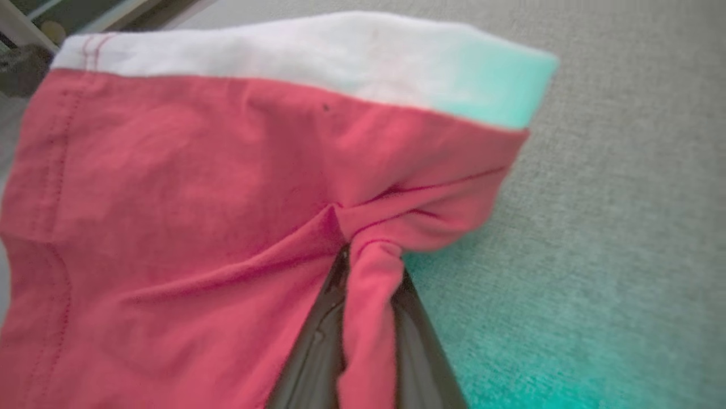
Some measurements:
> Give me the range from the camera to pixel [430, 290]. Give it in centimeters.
about 9.3 centimeters
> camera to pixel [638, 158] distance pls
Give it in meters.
about 0.093 meters
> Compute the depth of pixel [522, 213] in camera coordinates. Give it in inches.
about 3.8 inches
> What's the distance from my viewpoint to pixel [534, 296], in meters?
about 0.083 meters
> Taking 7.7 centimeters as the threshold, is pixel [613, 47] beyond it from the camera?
yes
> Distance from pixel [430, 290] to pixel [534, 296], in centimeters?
about 3.0 centimeters
